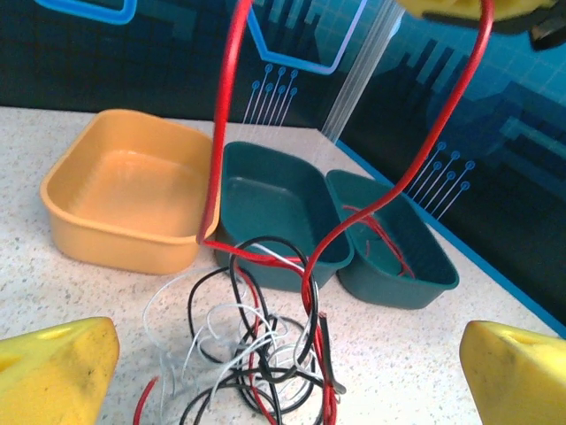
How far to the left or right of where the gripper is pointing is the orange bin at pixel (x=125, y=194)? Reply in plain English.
The arm's lateral step to align the jaws with the orange bin at pixel (x=125, y=194) is 20.5 cm to the left.
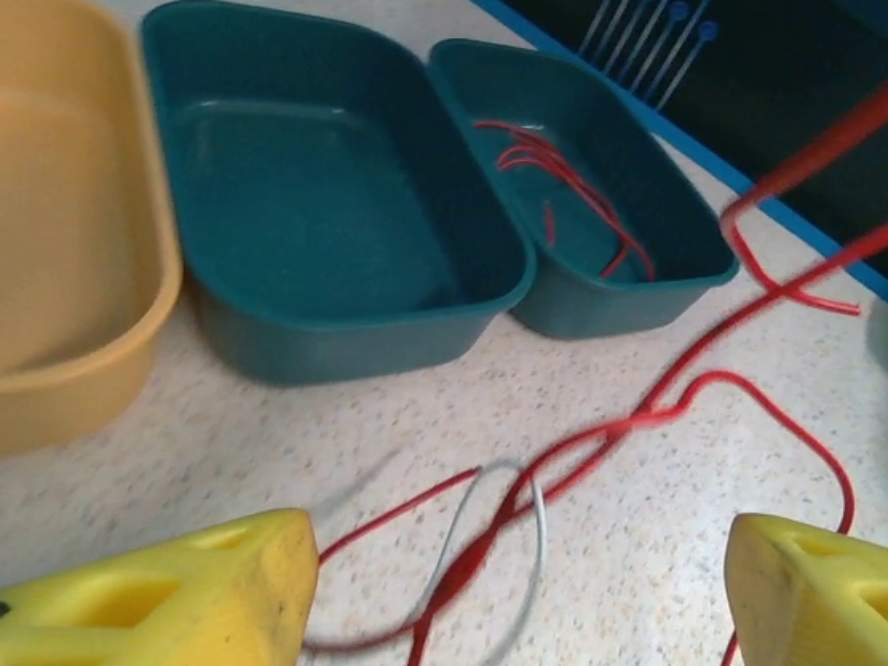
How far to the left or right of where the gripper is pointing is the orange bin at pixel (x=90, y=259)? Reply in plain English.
The arm's lateral step to align the jaws with the orange bin at pixel (x=90, y=259) is 20.3 cm to the left.
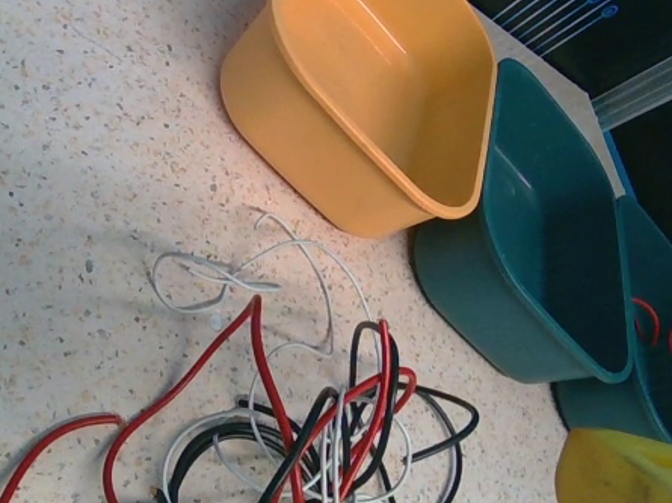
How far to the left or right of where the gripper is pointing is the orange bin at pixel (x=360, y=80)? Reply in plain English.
The arm's lateral step to align the jaws with the orange bin at pixel (x=360, y=80) is 6.9 cm to the right.
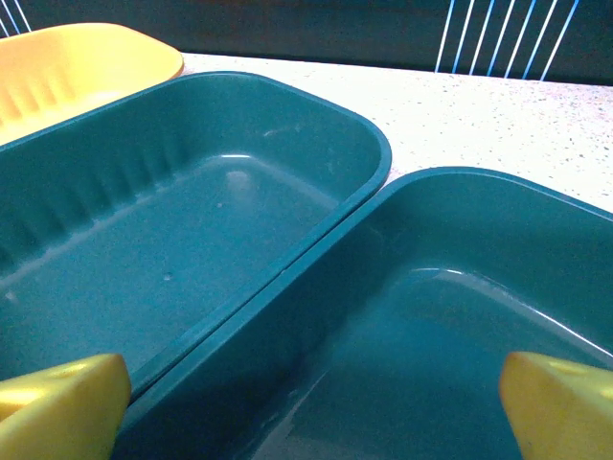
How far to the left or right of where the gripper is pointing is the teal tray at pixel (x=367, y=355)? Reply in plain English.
The arm's lateral step to align the jaws with the teal tray at pixel (x=367, y=355) is 2.7 cm to the right.
